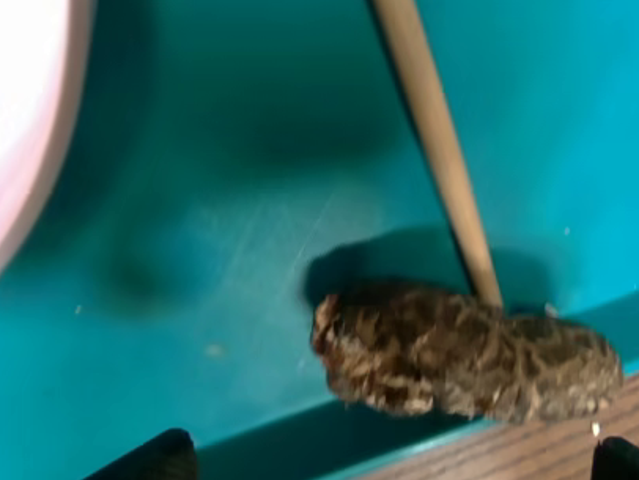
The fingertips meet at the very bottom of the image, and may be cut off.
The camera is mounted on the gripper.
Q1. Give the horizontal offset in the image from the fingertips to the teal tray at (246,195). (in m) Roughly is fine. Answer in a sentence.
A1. For the fingers to line up with the teal tray at (246,195), the hand should shift 0.03 m to the left.

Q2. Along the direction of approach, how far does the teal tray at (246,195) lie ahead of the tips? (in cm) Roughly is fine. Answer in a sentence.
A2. To be level with the teal tray at (246,195), the gripper must still advance 3 cm.

